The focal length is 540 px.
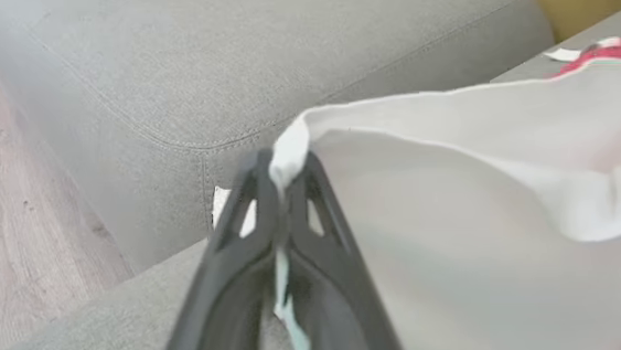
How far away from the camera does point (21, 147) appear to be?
1.205 m

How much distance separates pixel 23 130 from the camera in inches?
49.98

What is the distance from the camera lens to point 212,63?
54.4cm

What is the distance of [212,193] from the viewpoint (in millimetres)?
470

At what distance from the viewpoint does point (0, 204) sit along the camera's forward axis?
3.367 ft

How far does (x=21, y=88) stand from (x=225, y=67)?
1.694ft

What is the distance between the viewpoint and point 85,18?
75.4 cm

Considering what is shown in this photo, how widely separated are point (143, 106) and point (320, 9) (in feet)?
0.774

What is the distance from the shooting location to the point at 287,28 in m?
0.588

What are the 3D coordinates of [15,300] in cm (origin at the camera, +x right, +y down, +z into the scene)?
(-44.7, 19.1, 80.7)

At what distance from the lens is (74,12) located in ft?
2.606

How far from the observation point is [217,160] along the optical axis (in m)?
0.465

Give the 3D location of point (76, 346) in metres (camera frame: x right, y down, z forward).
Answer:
(-0.113, 0.083, 0.261)

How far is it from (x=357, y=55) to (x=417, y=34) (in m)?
0.082

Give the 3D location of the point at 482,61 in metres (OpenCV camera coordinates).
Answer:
(0.194, -0.129, 0.613)
